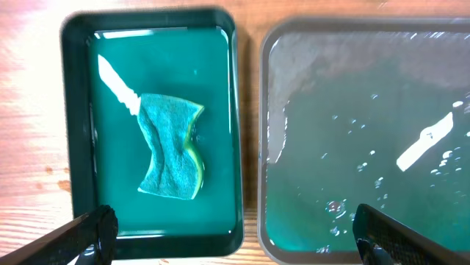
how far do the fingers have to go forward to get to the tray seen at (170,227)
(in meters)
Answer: Around 0.143 m forward.
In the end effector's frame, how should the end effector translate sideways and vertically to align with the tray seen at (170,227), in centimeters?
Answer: It's 8.1 cm left and 16.4 cm down in the gripper's frame.
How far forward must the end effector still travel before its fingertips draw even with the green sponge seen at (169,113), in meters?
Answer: 0.171 m.
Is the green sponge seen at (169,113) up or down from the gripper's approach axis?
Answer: Go down.
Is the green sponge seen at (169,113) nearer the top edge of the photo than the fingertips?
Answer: Yes.
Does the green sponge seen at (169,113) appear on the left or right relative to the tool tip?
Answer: I'm going with left.
